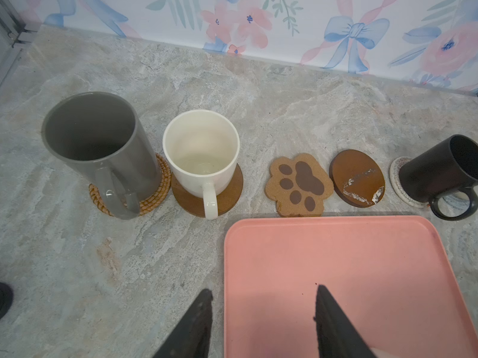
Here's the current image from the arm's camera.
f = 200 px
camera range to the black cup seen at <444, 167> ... 325 millimetres
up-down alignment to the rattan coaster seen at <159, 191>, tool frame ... 55 millimetres down
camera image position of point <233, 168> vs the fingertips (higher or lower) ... higher
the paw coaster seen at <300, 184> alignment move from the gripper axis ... 66 millimetres right and 69 millimetres down
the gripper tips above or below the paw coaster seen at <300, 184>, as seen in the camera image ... below
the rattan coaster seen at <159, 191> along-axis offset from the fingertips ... 191 millimetres
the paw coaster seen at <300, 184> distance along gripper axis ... 240 millimetres
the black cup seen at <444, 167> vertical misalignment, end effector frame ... 39 millimetres down
